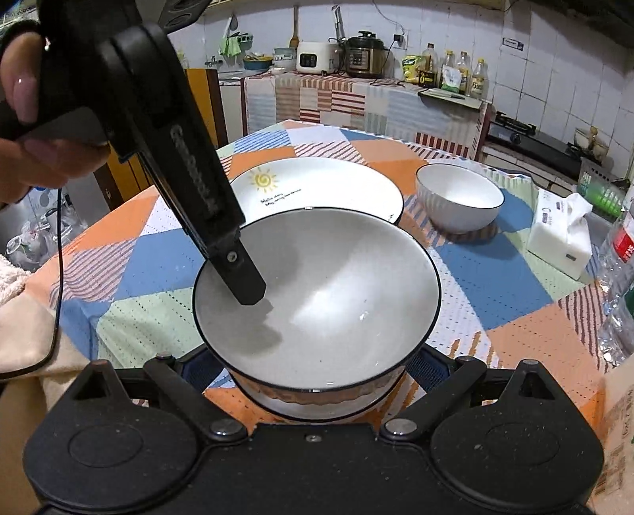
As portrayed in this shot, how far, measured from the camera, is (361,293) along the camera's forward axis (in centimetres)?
16.6

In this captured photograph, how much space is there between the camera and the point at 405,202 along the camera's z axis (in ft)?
1.344

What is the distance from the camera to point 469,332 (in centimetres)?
24.0

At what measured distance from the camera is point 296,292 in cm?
17.2

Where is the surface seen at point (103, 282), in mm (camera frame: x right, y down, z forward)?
(-259, 26, 291)

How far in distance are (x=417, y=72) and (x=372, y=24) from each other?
413mm

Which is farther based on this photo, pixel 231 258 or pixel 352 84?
pixel 352 84

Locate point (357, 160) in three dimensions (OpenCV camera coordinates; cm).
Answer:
(7.5, -17.9, 52.5)

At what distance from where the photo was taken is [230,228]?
105 millimetres

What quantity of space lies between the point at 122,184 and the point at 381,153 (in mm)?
602

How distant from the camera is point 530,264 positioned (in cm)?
30.7

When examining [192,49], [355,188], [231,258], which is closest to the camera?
[231,258]

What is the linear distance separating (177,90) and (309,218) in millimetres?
112

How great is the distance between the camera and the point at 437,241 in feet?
1.117

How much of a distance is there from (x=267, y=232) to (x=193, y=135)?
0.301ft

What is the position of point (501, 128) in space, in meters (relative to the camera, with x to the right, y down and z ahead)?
(0.835, -0.600, 1.068)

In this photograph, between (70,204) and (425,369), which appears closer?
(425,369)

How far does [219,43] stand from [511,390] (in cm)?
270.4

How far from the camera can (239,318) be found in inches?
5.65

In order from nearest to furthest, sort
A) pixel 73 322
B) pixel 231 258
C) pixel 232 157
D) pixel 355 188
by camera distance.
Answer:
pixel 231 258, pixel 73 322, pixel 355 188, pixel 232 157

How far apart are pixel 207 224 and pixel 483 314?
26.3 centimetres

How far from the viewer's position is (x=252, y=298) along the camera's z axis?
139 mm

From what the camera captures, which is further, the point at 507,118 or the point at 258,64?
the point at 258,64
